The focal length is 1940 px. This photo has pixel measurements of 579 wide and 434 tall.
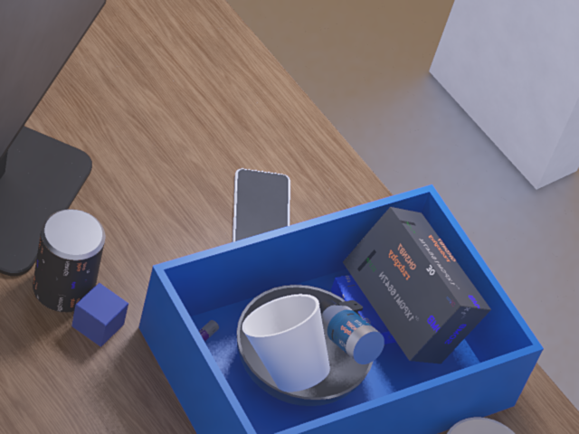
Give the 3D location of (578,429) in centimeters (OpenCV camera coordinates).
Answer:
(34.7, 25.4, 232.3)

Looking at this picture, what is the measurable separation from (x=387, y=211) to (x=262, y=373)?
0.245 metres

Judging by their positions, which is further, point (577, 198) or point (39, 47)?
point (577, 198)

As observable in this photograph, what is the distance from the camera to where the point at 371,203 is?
2.324 m

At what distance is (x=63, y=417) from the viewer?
7.187ft

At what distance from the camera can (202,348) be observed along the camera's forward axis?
2.140 m

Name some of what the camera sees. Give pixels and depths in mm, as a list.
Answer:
- can [67,259]: 2200 mm
- phone [260,202]: 2439 mm

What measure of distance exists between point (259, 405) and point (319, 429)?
153 mm

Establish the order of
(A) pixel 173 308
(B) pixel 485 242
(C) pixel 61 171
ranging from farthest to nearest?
(B) pixel 485 242
(C) pixel 61 171
(A) pixel 173 308

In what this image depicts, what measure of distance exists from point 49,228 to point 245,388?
0.295 metres

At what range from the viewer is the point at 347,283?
92.76 inches

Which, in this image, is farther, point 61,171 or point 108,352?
point 61,171

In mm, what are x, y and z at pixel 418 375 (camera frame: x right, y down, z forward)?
(155, 190, 2322)

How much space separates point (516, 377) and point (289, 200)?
392 millimetres

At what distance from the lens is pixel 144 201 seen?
2414mm

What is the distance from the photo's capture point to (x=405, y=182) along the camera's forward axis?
372.2 centimetres

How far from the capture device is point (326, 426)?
2.114 m

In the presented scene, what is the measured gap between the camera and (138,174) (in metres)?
2.440
